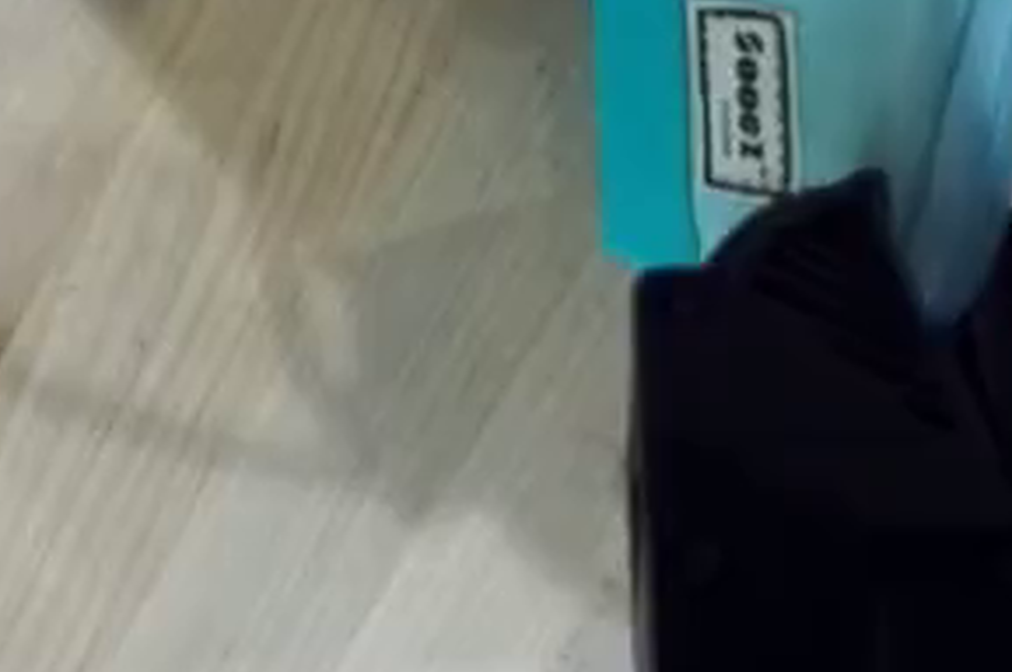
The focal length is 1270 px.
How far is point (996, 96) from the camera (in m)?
0.17
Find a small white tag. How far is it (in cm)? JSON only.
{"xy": [744, 33], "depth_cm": 21.0}
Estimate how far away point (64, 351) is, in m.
0.24
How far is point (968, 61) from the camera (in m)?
0.17
